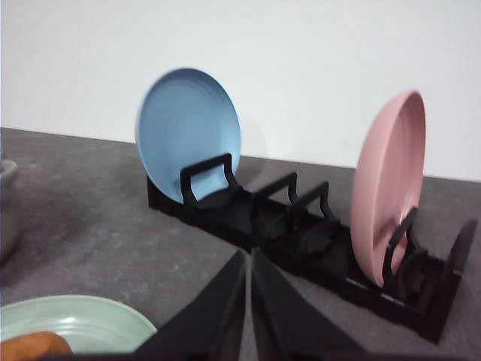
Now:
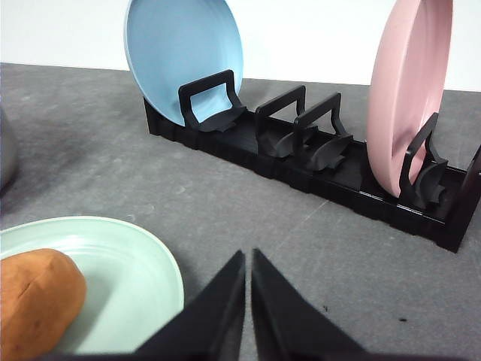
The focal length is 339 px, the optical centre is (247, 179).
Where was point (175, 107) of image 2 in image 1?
[175, 185]
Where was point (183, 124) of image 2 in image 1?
[181, 201]
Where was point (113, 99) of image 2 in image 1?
[116, 171]
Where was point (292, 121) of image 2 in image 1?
[284, 203]
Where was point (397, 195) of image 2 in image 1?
[380, 285]
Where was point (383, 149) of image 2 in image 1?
[365, 244]
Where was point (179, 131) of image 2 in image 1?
[177, 207]
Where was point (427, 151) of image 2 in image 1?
[408, 240]
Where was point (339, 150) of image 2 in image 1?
[327, 234]
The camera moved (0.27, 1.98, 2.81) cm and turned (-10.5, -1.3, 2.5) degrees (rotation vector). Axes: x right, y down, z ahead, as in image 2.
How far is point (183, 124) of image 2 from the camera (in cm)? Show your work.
Match in image 1: (181, 201)
Lens distortion: small
Without the rotation = (181, 201) rotated by (10.5, 1.3, -2.5) degrees = (188, 141)
Parallax in y = 141 - 124 = 17 px
Pixels from centre = 141 - 179 = -38 px
Depth = (focal length * move down - pixels from centre * move ahead) / parallax = (339 * 1.98 - (-38) * 2.81) / 17 = (671.22 - (-106.78)) / 17 = 778 / 17 = 45.8 cm
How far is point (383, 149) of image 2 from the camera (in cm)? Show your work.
Match in image 1: (365, 244)
Lens distortion: small
Without the rotation = (365, 244) rotated by (10.5, 1.3, -2.5) degrees = (373, 176)
Parallax in y = 176 - 149 = 27 px
Pixels from centre = 176 - 179 = -3 px
Depth = (focal length * move down - pixels from centre * move ahead) / parallax = (339 * 1.98 - (-3) * 2.81) / 27 = (671.22 - (-8.43)) / 27 = 679.65 / 27 = 25.2 cm
